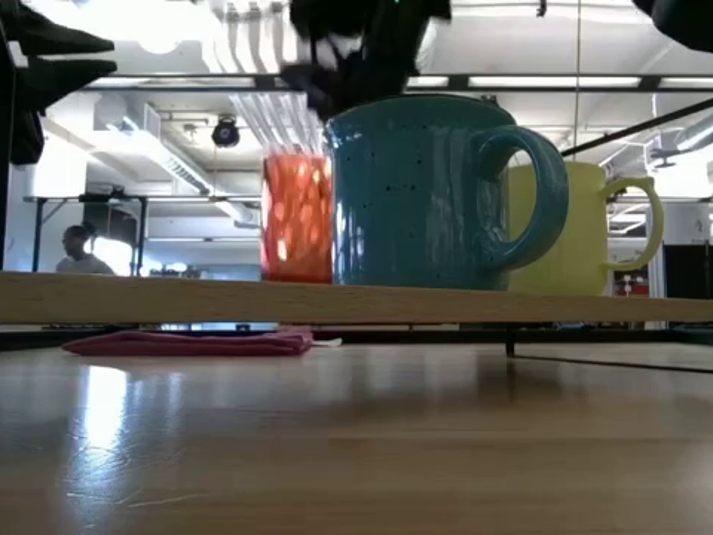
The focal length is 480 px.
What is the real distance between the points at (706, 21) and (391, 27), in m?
0.269
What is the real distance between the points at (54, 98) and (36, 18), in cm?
6.3
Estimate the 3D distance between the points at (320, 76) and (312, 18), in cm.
12.4
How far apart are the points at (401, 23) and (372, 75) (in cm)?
5.6
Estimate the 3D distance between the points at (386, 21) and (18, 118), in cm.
35.3
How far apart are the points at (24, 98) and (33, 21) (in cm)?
6.4
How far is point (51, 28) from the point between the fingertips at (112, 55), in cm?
4.8
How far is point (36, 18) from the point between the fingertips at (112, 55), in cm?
5.9
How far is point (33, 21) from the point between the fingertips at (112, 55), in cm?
6.1
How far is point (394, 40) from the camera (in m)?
0.451
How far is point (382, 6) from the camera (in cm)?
45.5
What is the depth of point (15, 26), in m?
0.370
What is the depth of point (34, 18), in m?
0.404
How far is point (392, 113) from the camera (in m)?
0.468
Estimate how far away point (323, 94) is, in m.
0.402
